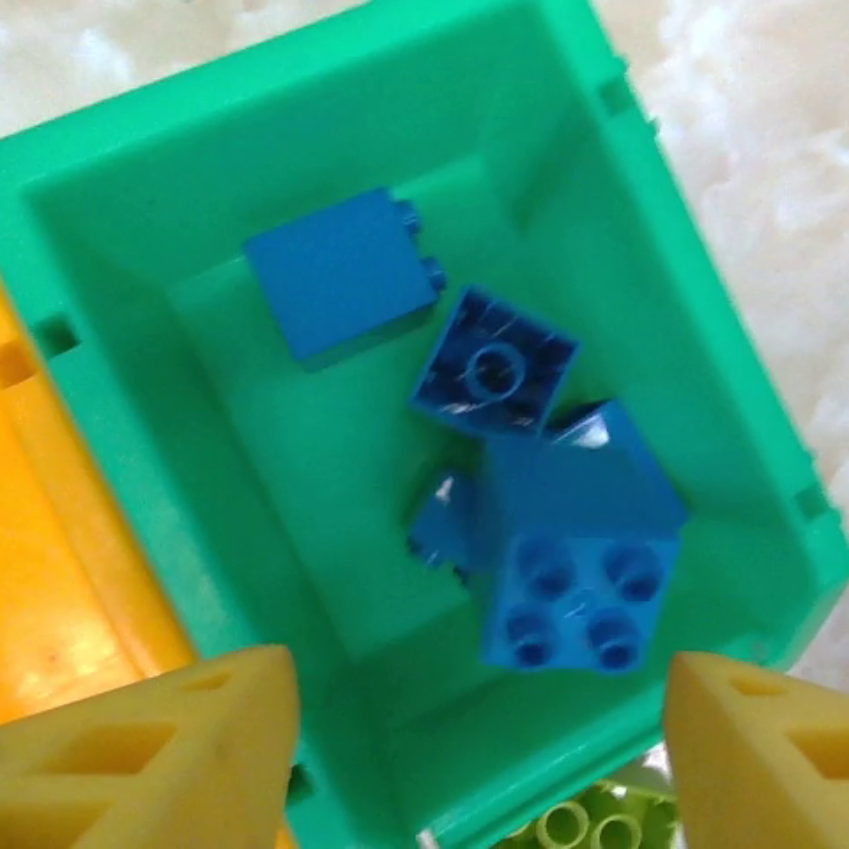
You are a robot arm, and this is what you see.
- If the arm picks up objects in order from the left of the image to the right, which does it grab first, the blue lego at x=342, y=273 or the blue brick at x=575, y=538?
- The blue lego.
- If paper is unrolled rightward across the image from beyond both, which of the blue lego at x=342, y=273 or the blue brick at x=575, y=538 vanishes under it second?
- The blue brick.
